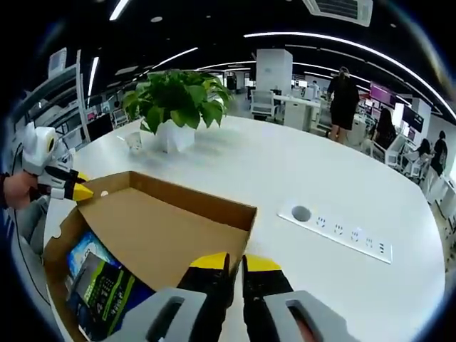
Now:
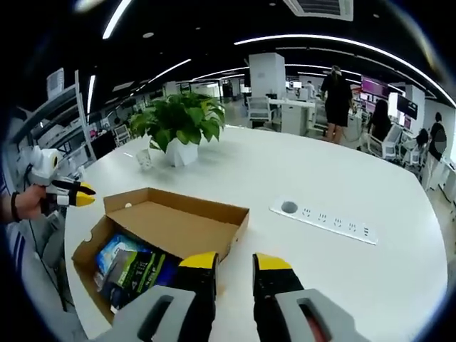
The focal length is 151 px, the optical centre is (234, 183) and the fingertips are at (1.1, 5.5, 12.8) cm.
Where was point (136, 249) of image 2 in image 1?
[105, 258]
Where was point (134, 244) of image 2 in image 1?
[103, 250]
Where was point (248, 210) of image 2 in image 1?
[255, 210]
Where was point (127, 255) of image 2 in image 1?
[96, 262]
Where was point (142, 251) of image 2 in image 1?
[110, 262]
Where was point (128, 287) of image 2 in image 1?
[93, 308]
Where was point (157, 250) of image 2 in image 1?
[124, 268]
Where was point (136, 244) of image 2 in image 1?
[105, 251]
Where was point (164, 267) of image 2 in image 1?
[134, 294]
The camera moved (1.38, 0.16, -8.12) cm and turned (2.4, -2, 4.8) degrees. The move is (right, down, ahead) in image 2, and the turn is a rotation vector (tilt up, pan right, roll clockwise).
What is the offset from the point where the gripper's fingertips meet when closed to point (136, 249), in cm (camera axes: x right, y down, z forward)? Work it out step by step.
Match in image 1: (105, 258)
Lens distortion: too large to triangulate
Estimated depth ≈ 21.6 cm
Right of the camera ≈ -18.2 cm
Down from the camera ≈ 12.3 cm
From the fingertips = (right, down, depth) − fingertips = (-18.2, 12.3, 21.6) − (1.1, 5.5, 12.8) = (-19.3, 6.8, 8.8) cm
Between the fingers? no
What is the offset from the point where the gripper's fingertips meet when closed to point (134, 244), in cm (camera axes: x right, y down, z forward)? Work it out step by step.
Match in image 1: (103, 250)
Lens distortion: too large to triangulate
Estimated depth ≈ 22.8 cm
Right of the camera ≈ -19.5 cm
Down from the camera ≈ 11.9 cm
From the fingertips = (right, down, depth) − fingertips = (-19.5, 11.9, 22.8) − (1.1, 5.5, 12.8) = (-20.6, 6.4, 10.0) cm
Between the fingers? no
